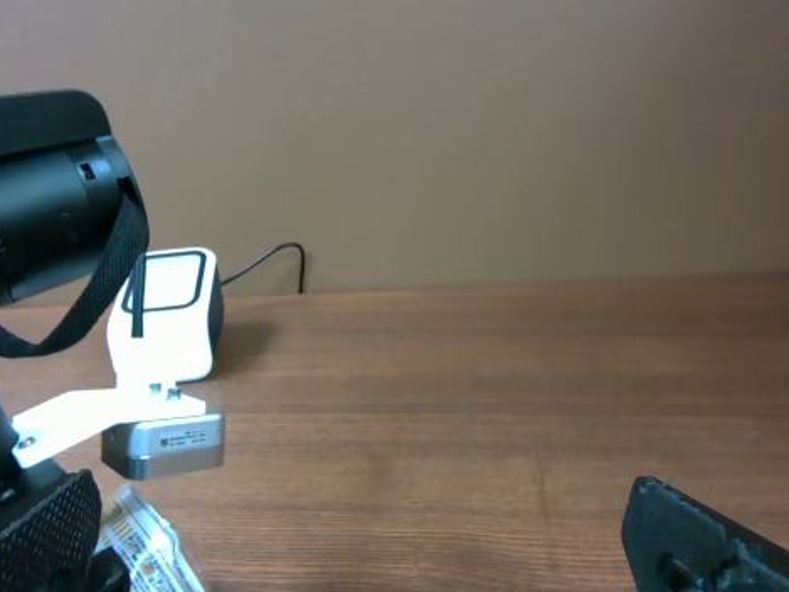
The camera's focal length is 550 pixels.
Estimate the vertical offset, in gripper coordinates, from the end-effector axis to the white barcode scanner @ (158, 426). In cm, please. down 6.0 centimeters
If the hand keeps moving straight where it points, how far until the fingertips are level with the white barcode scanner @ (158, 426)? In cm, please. 9.8 centimeters
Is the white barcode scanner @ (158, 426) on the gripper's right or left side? left
